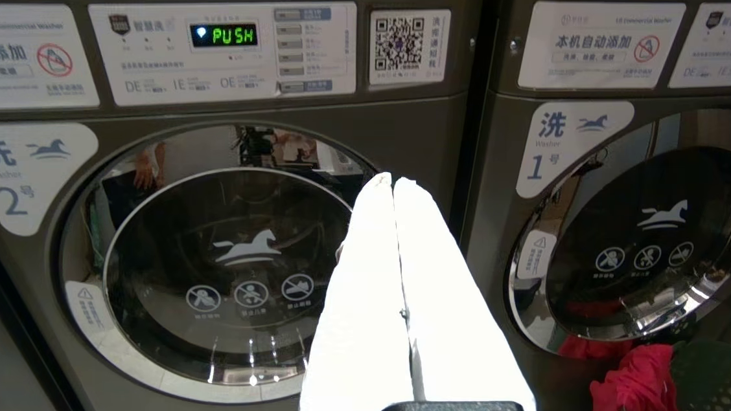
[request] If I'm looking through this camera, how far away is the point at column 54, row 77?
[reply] 46.4 centimeters.
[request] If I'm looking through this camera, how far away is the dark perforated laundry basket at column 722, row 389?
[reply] 97.9 centimeters.
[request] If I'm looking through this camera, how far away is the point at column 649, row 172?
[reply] 70.7 centimeters.
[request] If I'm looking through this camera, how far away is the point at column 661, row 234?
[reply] 78.9 centimeters.
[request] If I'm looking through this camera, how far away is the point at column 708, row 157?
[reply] 71.4 centimeters.
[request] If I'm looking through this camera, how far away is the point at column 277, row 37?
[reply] 49.2 centimeters.
